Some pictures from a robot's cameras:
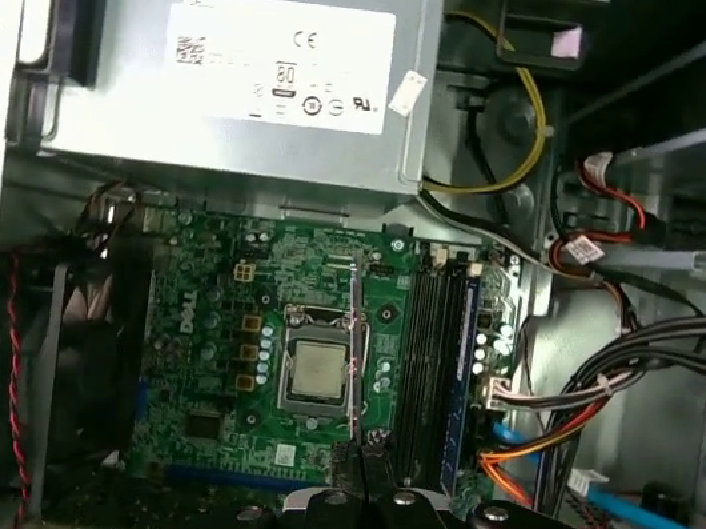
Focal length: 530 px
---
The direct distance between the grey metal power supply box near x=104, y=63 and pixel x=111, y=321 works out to 0.120 m.
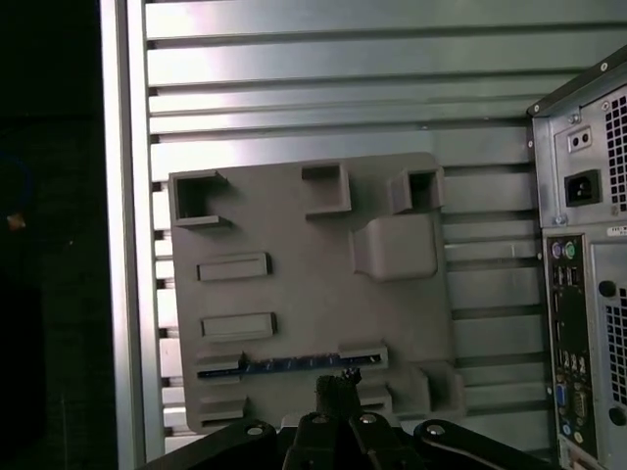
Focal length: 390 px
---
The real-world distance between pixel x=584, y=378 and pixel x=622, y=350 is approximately 0.045 m.
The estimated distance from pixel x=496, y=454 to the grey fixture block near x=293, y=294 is 0.223 m.
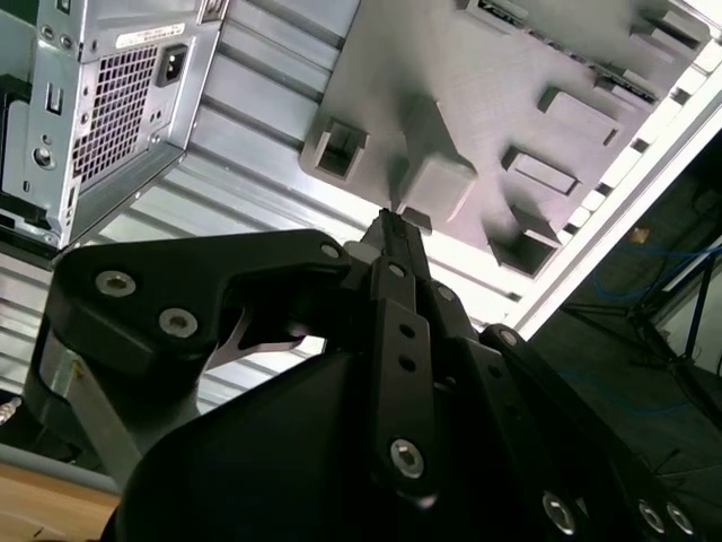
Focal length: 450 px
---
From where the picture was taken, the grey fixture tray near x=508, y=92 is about 0.313 m away.
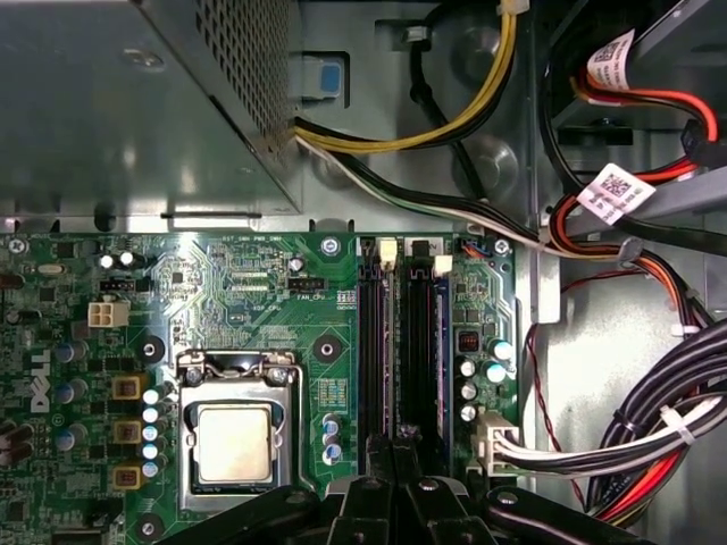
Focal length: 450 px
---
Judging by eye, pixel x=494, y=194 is 0.203 m from the camera.
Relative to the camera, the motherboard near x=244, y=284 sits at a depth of 0.191 m.
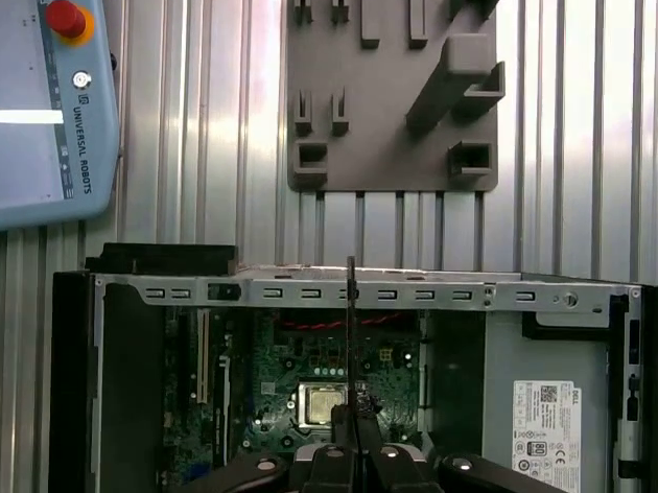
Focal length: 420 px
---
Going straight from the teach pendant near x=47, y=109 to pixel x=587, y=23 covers 0.533 m.
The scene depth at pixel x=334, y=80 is 0.408 m.
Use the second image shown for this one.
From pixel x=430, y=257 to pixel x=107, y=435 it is 1.223 m.
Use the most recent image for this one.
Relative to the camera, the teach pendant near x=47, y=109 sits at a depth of 0.378 m.
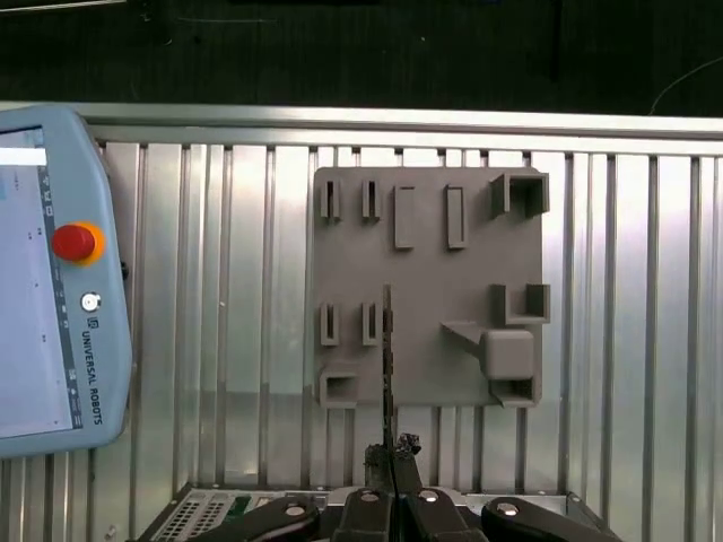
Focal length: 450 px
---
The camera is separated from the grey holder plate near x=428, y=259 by 0.405 m.
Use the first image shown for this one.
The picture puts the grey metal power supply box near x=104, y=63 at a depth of 0.178 m.
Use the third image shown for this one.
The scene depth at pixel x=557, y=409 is 0.101 m.
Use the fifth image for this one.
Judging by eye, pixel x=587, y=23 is 0.419 m from the camera.
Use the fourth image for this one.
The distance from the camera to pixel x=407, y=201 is 0.188 m.
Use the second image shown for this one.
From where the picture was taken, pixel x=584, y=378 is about 0.272 m away.
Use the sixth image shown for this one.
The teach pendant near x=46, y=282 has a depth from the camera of 0.378 m.
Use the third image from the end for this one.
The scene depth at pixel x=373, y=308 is 0.188 m.
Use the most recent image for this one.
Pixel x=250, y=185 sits 0.413 m from the camera.
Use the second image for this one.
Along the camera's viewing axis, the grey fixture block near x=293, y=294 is 0.310 m out.
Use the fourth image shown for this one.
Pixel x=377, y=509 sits 0.090 m from the camera.
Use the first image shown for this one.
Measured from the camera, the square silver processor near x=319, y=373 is 0.322 m away.
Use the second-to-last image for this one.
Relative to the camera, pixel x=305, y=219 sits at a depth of 0.412 m.
